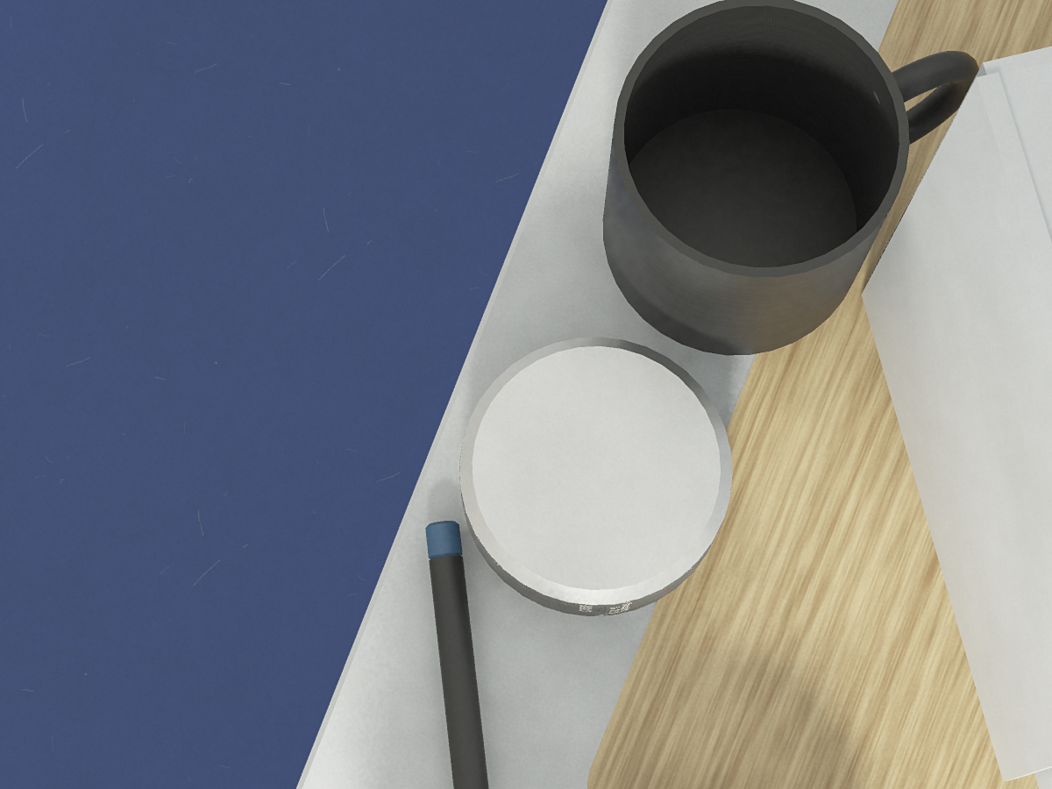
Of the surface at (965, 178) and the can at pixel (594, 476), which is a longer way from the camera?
can at pixel (594, 476)

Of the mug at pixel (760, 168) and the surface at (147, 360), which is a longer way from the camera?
surface at (147, 360)

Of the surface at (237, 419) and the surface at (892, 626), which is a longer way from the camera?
surface at (237, 419)

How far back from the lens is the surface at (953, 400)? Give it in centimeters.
69.6

